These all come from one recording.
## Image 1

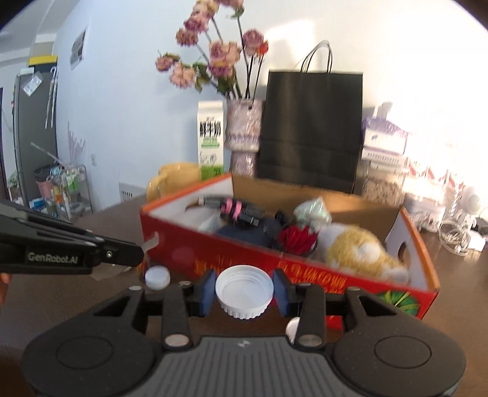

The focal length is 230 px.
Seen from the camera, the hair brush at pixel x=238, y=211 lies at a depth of 282 millimetres.
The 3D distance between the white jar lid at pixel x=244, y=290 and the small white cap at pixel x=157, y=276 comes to 151 millimetres.
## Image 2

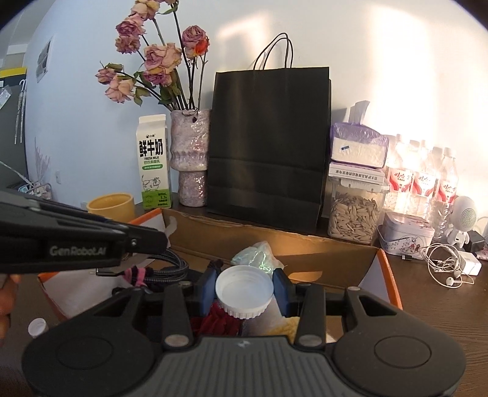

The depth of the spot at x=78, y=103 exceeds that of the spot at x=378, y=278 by 615 millimetres.
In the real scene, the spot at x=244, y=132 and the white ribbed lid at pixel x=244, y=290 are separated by 386 millimetres, point to point.
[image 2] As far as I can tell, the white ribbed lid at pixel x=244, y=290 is 133 millimetres from the camera.
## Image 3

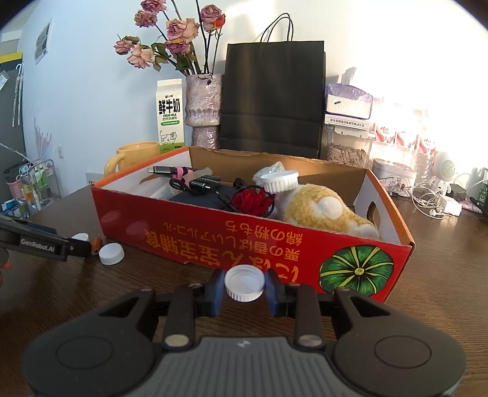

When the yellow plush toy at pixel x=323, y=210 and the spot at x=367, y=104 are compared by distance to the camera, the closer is the yellow plush toy at pixel x=323, y=210.
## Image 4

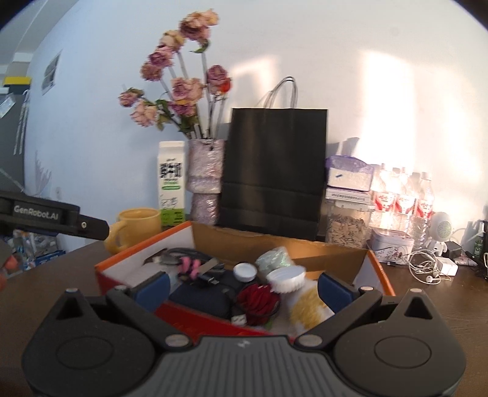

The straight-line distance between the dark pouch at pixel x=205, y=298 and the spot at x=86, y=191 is 1186 millimetres.
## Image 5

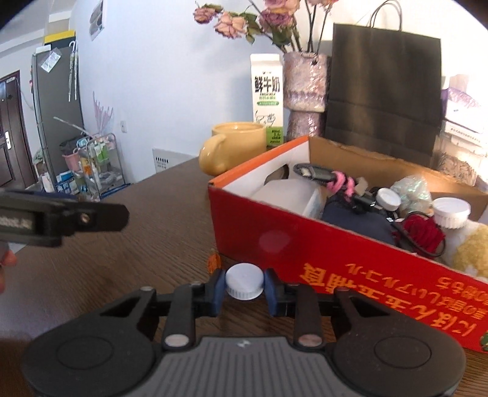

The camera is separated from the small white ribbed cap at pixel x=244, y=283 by 137 millimetres.
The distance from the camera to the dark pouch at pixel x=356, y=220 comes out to 178 millimetres.
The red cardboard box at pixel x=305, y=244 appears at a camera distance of 147 millimetres.
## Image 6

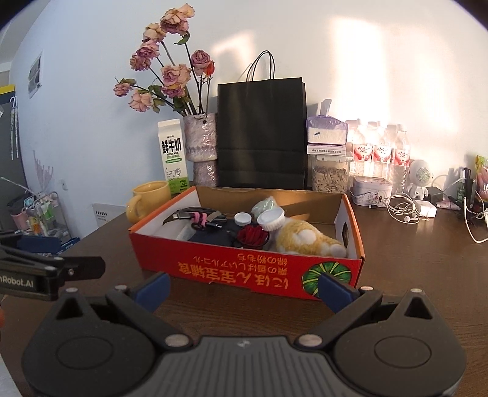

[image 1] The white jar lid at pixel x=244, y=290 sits 132 millimetres from the camera.
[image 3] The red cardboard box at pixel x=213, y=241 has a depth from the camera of 188 millimetres.
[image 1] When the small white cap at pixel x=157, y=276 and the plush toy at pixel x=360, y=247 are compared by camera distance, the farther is the small white cap.
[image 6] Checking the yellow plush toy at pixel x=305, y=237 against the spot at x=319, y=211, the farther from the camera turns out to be the spot at x=319, y=211.
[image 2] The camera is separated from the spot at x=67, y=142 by 974 millimetres.
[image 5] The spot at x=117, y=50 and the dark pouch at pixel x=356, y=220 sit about 1663 millimetres from each other.
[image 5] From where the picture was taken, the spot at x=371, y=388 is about 34 millimetres away.
